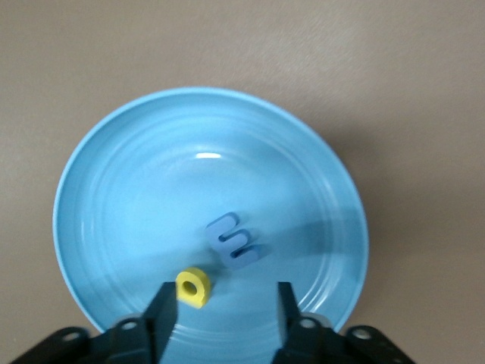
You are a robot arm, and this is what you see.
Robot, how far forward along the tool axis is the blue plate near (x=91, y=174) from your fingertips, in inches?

That'd be 1.2 inches.

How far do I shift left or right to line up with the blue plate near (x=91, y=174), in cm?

Probably 8.9 centimeters to the left.

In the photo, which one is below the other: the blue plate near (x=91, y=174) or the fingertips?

The fingertips appear below the blue plate near (x=91, y=174) in the photo.

